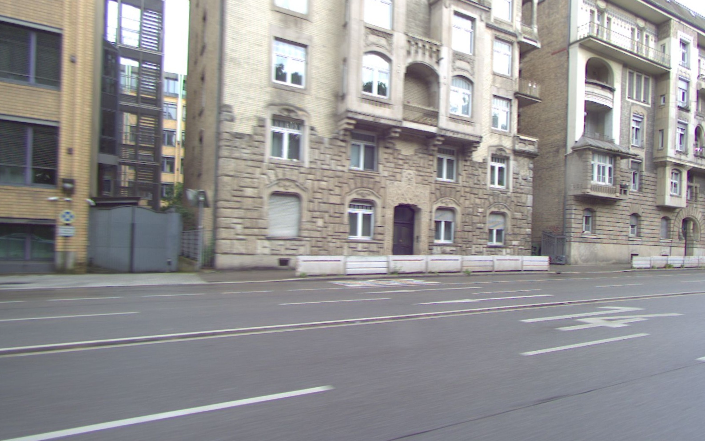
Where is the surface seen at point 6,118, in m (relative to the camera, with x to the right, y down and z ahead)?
(-14.92, -4.21, 19.67)

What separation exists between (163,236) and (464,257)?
1624cm

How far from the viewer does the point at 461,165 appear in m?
24.9

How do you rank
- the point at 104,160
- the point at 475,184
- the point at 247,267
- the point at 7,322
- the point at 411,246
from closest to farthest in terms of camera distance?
the point at 7,322 → the point at 247,267 → the point at 411,246 → the point at 475,184 → the point at 104,160

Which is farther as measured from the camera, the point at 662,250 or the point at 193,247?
the point at 662,250

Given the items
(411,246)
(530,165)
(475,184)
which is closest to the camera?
(411,246)

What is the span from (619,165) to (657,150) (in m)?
4.30

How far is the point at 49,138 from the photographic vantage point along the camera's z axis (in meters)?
20.3

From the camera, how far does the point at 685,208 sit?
1423 inches

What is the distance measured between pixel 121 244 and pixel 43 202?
434 centimetres

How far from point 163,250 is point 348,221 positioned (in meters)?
10.5

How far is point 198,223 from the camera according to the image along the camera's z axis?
931 inches

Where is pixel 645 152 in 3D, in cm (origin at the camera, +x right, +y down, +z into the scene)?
(2293, -508, 3358)

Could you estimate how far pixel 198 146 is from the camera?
1001 inches

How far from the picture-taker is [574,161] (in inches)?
1149

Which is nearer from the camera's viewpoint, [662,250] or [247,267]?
[247,267]

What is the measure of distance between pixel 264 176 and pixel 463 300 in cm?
1193

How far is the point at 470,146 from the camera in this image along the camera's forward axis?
24358mm

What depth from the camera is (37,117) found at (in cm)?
2000

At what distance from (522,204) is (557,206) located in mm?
4749

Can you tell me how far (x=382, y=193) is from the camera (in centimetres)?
2237

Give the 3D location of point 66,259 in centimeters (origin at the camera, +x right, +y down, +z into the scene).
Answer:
(-1283, 172, 2016)

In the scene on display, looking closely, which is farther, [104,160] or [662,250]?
[662,250]
